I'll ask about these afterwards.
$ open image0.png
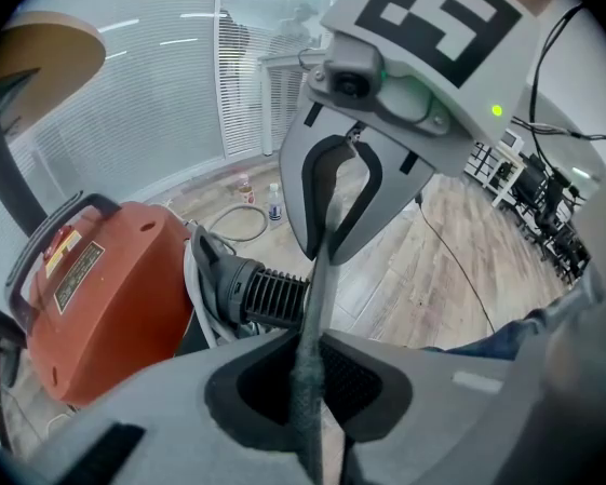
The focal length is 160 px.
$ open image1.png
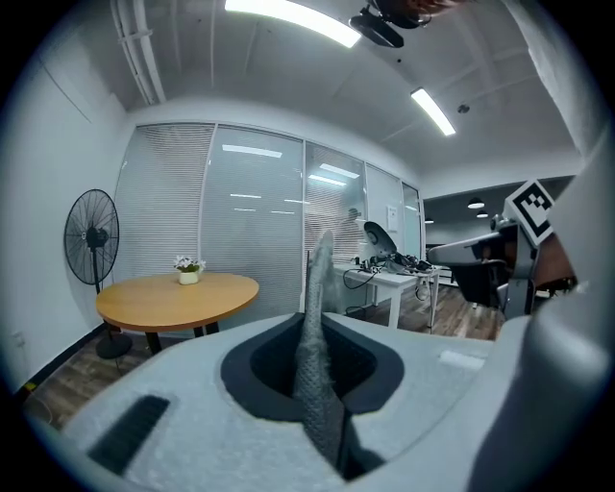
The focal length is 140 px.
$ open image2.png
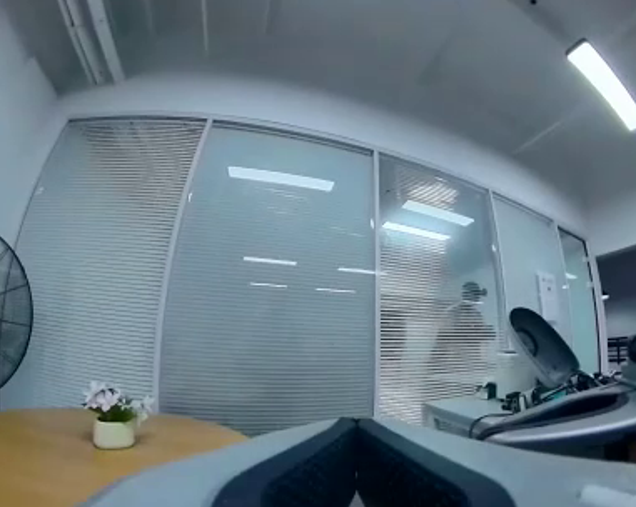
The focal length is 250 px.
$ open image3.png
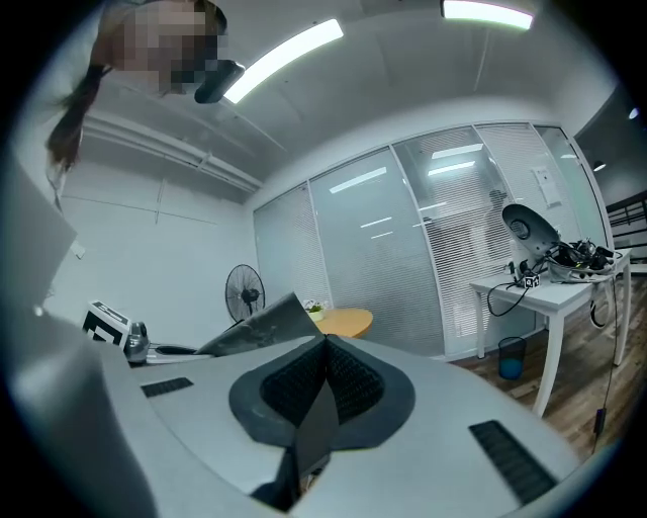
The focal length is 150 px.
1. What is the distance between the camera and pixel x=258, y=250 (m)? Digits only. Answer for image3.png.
2.183
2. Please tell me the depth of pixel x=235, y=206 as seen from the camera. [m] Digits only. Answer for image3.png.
2.163
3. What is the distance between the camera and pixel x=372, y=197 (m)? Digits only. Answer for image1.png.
2.248
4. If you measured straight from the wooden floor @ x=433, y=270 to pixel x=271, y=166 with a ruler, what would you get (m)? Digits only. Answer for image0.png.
1.217
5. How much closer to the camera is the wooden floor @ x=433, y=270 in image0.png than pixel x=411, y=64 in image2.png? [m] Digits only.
1.490
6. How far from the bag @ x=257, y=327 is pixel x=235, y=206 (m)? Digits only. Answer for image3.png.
2.580
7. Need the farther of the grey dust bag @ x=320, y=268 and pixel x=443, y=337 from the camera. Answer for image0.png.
pixel x=443, y=337
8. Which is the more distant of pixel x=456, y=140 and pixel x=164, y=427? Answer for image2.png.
pixel x=456, y=140
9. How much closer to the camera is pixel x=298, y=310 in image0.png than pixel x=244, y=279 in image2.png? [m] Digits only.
1.125
